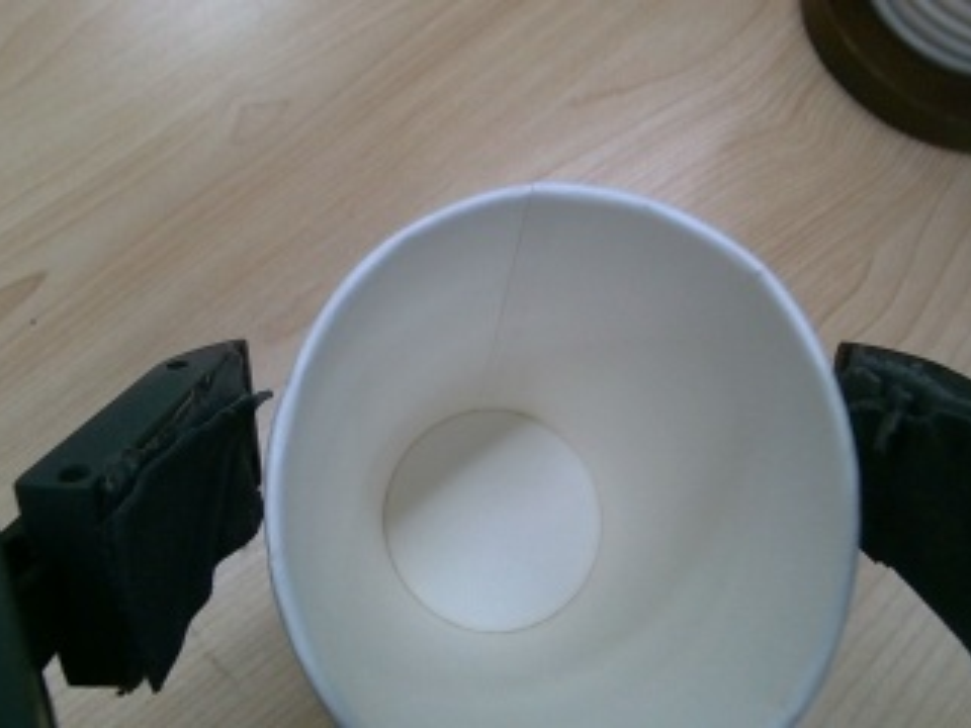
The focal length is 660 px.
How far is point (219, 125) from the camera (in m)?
0.193
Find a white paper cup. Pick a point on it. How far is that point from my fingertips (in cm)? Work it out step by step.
Where the fingertips would meet: pixel (529, 401), depth ≈ 11.2 cm
White paper cup: pixel (562, 535), depth ≈ 16.1 cm
Forward = object depth − fingertip depth = 16.1 − 11.2 = 4.9 cm
Right of the fingertips ≈ 1.3 cm
Down from the fingertips ≈ 3.6 cm
Distance = √(forward² + right² + down²) = √(4.9² + 1.3² + 3.6²) = 6.2 cm
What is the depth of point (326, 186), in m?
0.188
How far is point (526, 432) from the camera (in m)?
0.169
